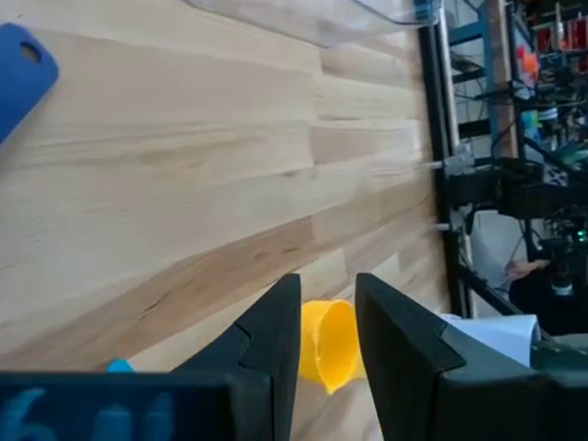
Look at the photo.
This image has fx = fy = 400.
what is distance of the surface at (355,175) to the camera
Looking through the camera, the surface at (355,175) is about 45.6 cm away.

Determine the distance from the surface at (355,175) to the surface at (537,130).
The surface at (355,175) and the surface at (537,130) are 153.6 cm apart.

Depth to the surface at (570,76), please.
The surface at (570,76) is at a depth of 157.2 cm.

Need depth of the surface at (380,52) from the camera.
The camera sees the surface at (380,52) at a depth of 53.3 cm.

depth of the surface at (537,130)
The estimated depth of the surface at (537,130) from the camera is 162.9 cm.

